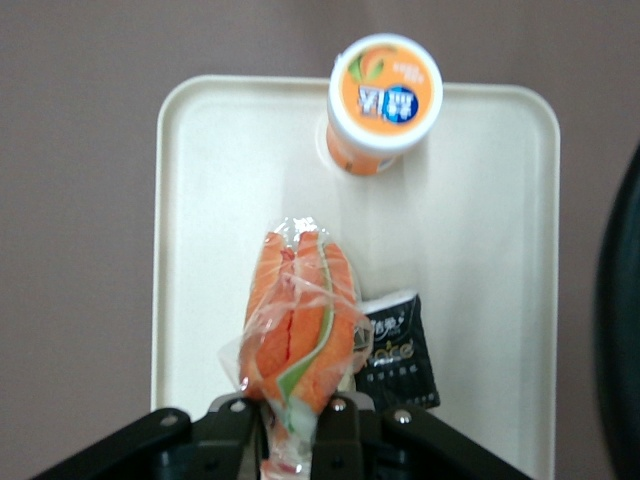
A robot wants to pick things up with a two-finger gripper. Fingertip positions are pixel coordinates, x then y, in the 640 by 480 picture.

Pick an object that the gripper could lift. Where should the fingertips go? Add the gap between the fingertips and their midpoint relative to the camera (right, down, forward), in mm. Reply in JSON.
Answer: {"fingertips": [[139, 188], [185, 213]], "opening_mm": 35, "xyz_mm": [-107, -26, 254]}

